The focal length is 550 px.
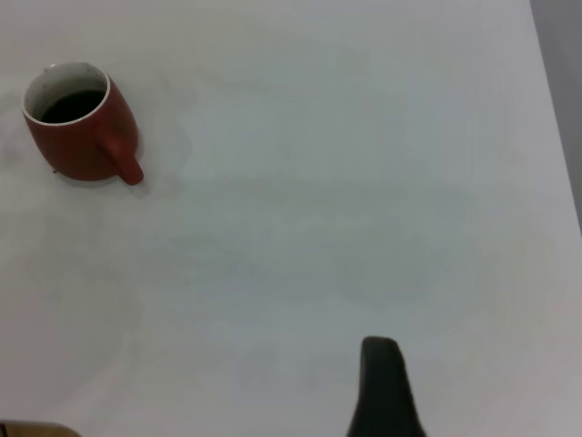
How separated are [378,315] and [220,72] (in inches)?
12.82

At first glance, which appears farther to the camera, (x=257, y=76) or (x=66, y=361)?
(x=257, y=76)

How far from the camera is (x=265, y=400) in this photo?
454 mm

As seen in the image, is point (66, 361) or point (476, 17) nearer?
point (66, 361)

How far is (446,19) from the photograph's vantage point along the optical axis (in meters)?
0.668

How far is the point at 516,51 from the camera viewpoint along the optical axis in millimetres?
643

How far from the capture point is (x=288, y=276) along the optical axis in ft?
1.663

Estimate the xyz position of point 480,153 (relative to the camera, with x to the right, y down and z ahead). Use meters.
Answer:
(0.200, -0.072, 0.574)

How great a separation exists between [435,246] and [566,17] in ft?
1.488

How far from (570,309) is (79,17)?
616 millimetres

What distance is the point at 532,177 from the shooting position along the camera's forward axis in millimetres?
560

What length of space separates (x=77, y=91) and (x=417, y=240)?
0.335 m

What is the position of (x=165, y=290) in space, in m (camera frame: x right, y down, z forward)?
(-0.108, 0.061, 0.500)

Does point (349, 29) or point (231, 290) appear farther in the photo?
point (349, 29)

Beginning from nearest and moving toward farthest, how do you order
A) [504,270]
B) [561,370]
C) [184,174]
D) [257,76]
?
[561,370] < [504,270] < [184,174] < [257,76]

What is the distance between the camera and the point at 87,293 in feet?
1.635

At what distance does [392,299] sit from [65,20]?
1.647ft

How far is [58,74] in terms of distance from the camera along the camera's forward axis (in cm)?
46.1

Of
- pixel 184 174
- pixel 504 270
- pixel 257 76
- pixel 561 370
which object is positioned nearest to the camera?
pixel 561 370

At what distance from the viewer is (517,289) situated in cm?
50.2

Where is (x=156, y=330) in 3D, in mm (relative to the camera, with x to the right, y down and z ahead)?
(-112, 93, 482)

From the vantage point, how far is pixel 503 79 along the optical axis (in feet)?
2.042

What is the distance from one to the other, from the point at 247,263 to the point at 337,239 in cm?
8.8
